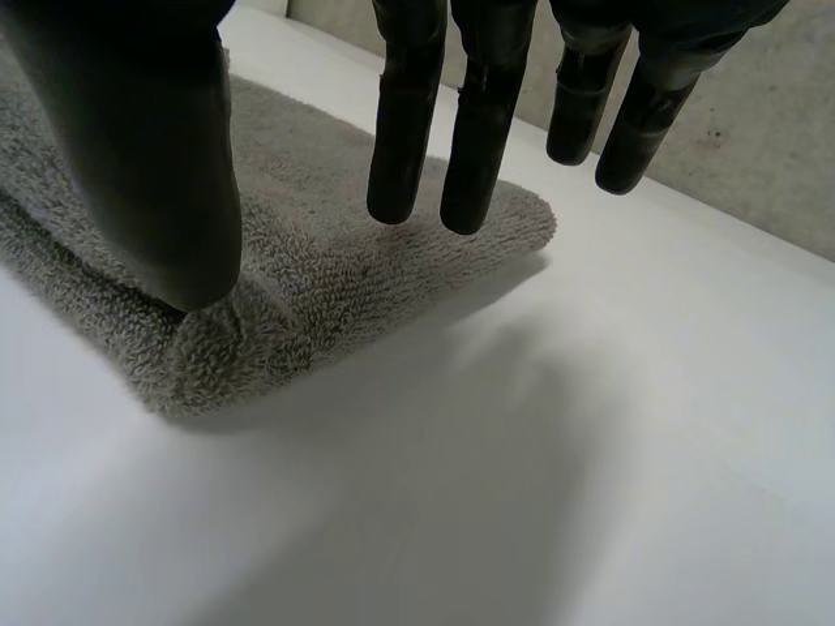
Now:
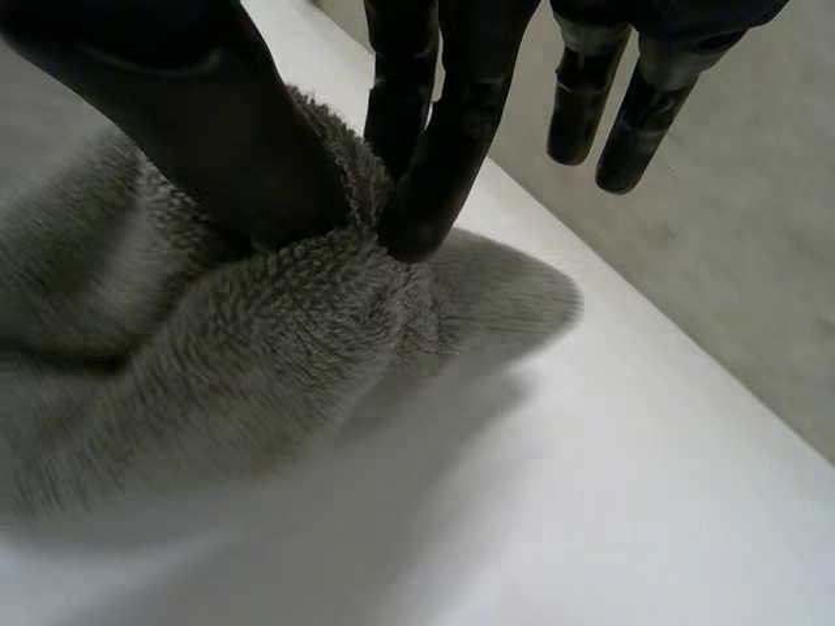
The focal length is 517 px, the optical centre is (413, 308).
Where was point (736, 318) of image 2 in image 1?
[818, 200]
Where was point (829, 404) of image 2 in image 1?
out of view
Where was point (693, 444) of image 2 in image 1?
[829, 329]
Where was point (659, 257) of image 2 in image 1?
[715, 161]
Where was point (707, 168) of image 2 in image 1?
[746, 55]
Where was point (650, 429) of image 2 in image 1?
[783, 323]
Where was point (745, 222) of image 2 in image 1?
[803, 97]
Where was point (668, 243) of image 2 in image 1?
[722, 144]
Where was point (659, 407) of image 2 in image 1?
[780, 301]
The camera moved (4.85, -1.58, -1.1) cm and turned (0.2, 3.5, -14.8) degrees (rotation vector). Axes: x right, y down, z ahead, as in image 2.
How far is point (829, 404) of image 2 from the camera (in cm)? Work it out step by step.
In image 1: out of view, so can't triangulate
Depth ≈ 56.2 cm
